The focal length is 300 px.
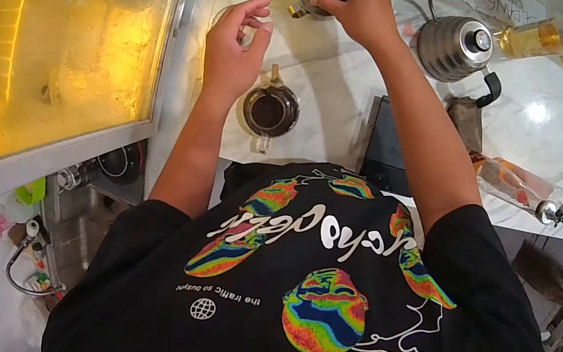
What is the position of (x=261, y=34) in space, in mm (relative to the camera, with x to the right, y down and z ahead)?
(-25, -180, 350)

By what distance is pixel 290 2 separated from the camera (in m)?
0.516

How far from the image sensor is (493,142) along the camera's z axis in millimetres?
545

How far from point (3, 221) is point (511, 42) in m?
1.440

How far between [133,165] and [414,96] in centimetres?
57.8

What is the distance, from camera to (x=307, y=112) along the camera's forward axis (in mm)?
572

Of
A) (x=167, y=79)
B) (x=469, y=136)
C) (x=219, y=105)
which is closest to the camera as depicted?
(x=219, y=105)

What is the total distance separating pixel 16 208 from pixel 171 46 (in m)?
0.710

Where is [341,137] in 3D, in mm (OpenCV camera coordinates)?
(120, -76, 580)

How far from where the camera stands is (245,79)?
0.364m

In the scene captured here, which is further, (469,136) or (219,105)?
(469,136)

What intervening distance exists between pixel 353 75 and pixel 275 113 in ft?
0.566

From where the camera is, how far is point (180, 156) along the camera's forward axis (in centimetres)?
38.2

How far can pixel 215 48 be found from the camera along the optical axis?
13.45 inches

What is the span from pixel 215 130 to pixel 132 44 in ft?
0.711

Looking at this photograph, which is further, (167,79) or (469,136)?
(167,79)

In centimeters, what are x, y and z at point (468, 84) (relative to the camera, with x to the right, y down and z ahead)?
(40.1, -18.3, 52.1)

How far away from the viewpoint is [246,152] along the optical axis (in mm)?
608

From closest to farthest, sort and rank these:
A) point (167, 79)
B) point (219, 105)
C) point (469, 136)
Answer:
1. point (219, 105)
2. point (469, 136)
3. point (167, 79)

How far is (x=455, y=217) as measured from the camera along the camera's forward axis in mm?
311

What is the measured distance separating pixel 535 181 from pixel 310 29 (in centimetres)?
55.1

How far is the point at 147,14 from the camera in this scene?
16.33 inches
